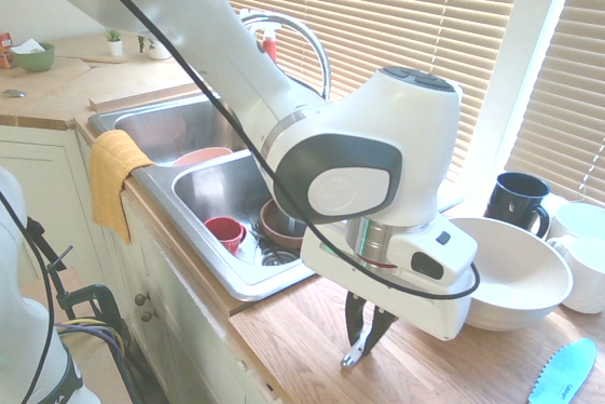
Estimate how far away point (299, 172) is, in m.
0.340
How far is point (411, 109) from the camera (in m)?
0.344
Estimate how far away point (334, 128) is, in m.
0.344
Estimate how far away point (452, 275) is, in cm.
38.9
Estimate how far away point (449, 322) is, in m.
0.423
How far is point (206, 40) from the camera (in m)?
0.373
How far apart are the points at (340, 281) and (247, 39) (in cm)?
28.4
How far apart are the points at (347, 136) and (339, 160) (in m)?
0.023
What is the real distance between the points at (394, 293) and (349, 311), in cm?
8.3
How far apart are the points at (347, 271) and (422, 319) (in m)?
0.093
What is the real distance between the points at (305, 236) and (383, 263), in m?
0.116
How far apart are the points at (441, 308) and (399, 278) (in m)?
0.050
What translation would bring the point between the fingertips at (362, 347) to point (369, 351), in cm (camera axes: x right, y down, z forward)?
0.3, -0.1, -2.1
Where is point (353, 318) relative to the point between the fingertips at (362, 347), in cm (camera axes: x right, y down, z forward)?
-1.8, -4.3, -2.6
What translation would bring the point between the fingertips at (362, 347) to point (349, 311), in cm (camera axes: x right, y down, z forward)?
-2.2, -5.1, -2.6
